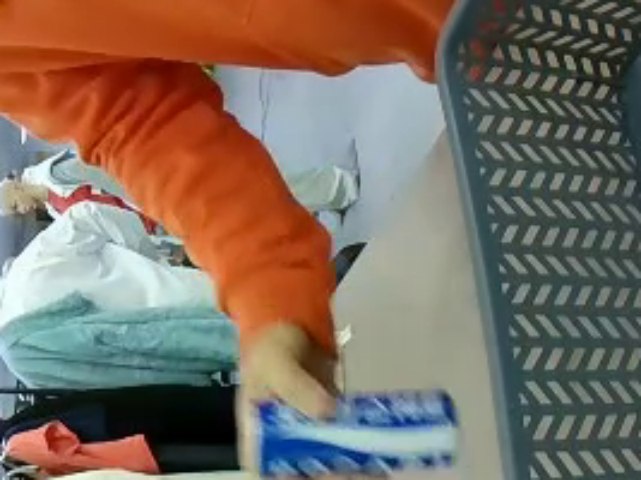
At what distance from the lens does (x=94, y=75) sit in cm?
66.1

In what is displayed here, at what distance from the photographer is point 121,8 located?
0.569 meters

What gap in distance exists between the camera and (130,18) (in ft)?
1.895

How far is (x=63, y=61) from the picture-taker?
2.067 ft

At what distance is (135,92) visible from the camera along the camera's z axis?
674 mm

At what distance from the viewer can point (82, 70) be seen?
0.659 meters
